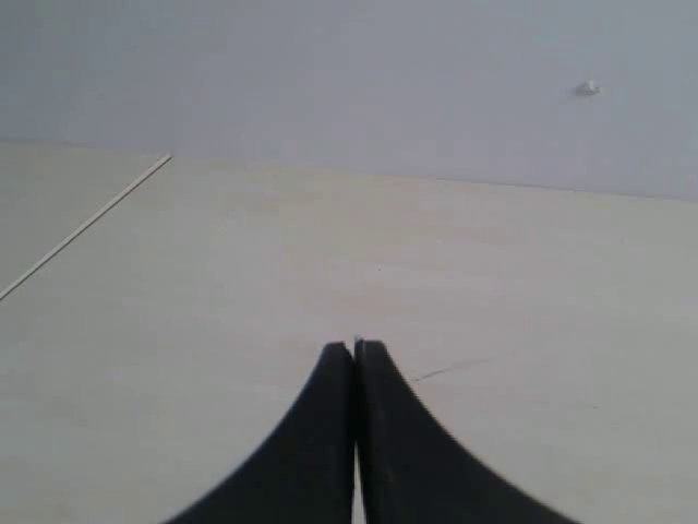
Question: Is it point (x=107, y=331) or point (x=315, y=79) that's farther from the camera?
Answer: point (x=315, y=79)

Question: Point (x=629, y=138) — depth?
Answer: ~623 millimetres

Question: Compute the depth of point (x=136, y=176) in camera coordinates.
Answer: ~683 millimetres

